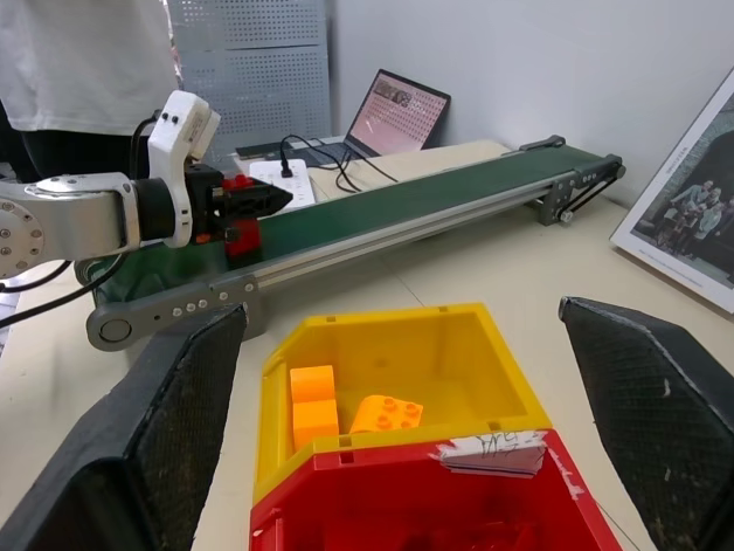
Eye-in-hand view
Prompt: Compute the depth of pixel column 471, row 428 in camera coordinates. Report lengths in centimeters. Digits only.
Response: 27.2

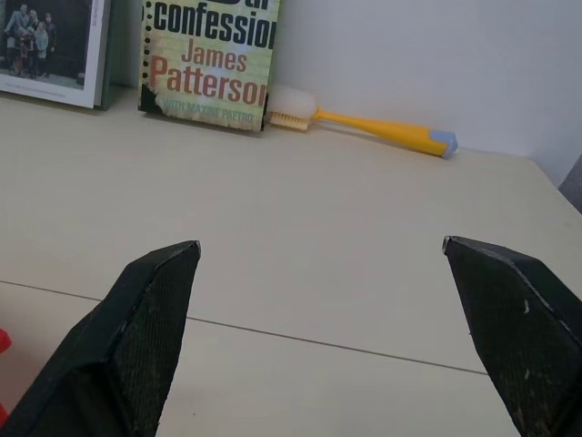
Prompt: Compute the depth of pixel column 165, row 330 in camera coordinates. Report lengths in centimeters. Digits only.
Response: 7.7

